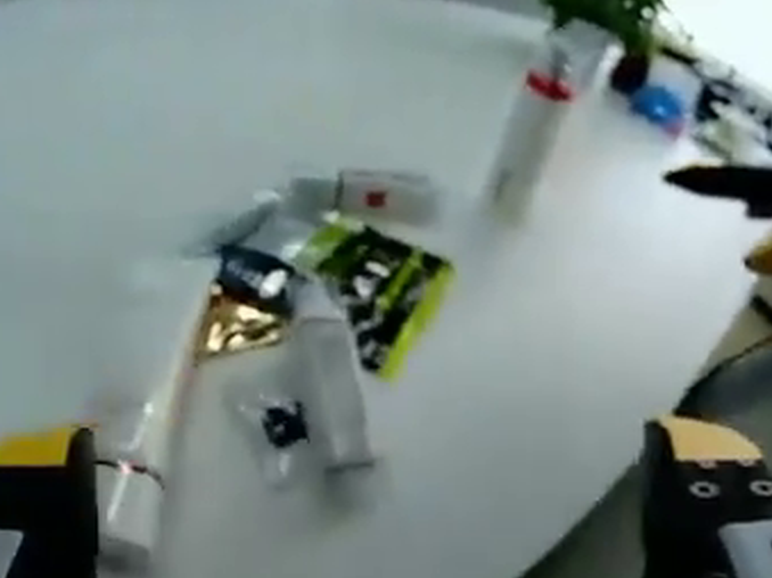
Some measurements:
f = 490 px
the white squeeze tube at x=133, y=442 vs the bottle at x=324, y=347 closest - the white squeeze tube
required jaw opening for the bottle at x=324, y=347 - 3 cm
